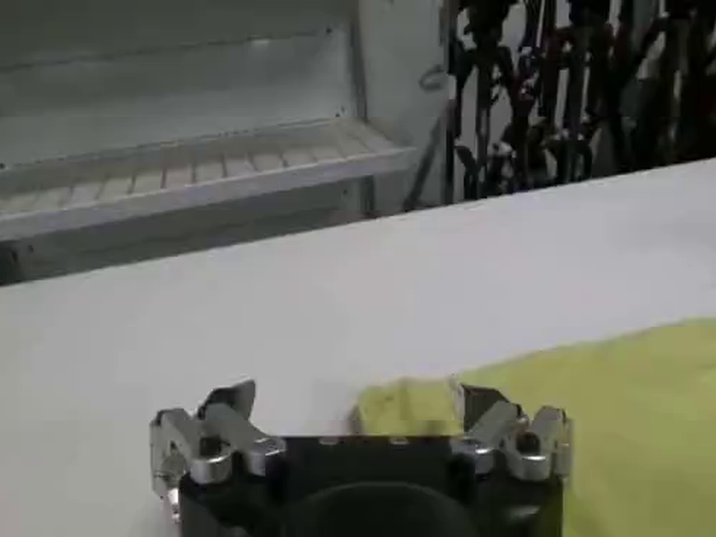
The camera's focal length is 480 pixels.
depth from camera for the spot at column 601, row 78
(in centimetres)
127.7 cm
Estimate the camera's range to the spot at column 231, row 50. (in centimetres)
109.0 cm
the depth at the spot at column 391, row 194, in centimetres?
139.1 cm
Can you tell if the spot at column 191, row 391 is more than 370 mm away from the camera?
No
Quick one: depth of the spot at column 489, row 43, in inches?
41.5 in
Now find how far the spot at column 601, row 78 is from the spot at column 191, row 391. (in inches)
53.4 in
